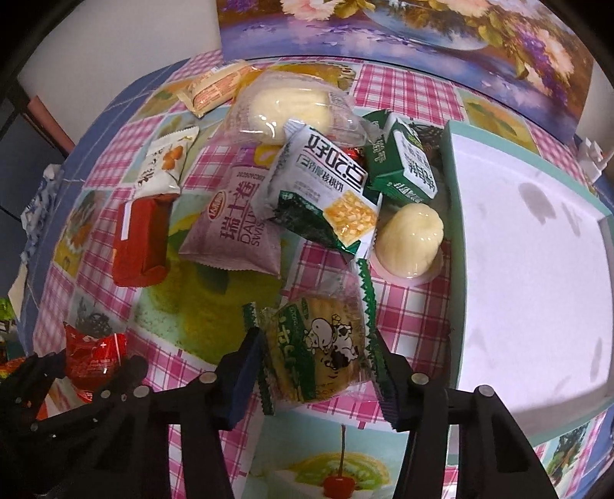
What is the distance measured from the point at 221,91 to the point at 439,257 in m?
0.267

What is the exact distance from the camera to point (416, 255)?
0.109 meters

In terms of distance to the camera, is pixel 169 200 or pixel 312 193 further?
pixel 169 200

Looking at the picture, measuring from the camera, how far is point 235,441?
0.112 meters

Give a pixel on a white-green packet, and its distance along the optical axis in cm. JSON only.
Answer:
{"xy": [326, 191], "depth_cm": 11.0}

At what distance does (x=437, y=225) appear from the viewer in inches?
4.08

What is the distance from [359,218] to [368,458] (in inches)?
5.47

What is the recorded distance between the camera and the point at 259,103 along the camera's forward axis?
11.5 centimetres

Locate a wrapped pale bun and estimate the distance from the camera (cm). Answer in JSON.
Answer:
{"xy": [288, 107], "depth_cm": 11.5}

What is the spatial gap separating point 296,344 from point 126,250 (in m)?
0.140

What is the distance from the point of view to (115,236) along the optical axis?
135mm

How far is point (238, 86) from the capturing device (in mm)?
161

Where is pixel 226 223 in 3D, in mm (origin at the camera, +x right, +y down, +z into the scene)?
(-44, -25, 117)

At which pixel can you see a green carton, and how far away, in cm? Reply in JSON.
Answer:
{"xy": [403, 164], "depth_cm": 11.0}

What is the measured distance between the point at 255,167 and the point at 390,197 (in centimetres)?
8.2

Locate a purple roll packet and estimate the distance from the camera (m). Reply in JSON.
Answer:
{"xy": [234, 230], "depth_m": 0.116}

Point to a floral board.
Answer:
(422, 34)

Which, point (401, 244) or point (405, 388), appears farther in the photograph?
point (401, 244)

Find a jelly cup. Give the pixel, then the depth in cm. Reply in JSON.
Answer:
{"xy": [410, 238], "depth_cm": 10.6}

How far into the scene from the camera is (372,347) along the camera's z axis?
0.089 m

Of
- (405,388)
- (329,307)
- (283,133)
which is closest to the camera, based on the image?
(405,388)

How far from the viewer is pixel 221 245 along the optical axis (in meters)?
0.119

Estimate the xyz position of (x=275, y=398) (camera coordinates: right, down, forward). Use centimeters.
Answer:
(-1.8, 6.6, 10.8)
